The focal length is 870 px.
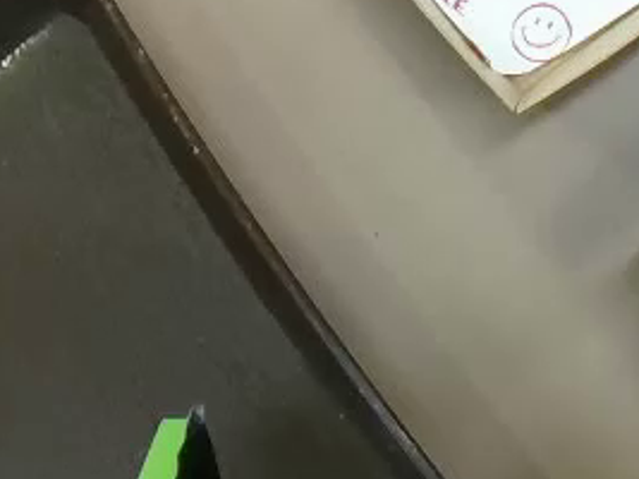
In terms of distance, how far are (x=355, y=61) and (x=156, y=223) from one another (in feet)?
0.263

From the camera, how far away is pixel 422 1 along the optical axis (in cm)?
24.1

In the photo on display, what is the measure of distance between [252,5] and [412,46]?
55mm

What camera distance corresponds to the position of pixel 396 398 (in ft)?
0.839

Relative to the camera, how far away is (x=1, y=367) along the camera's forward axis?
28.5cm

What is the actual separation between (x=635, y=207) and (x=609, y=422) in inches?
2.52

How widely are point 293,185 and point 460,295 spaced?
6.1 centimetres

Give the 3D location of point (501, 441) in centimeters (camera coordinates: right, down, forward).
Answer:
(5.2, 6.0, 24.7)

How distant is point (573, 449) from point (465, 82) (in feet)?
0.374

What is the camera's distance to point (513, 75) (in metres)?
0.249

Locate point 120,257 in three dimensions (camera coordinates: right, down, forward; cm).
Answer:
(-6.4, 0.7, 27.4)

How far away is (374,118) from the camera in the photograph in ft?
0.856

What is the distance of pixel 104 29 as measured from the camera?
27.3 cm

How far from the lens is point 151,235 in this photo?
0.888ft

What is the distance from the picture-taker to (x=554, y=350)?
24.5 cm

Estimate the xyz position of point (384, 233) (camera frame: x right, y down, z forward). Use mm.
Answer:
(19, -2, 259)

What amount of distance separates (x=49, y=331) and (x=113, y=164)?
2.35 inches

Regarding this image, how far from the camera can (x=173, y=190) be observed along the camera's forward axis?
27.0cm
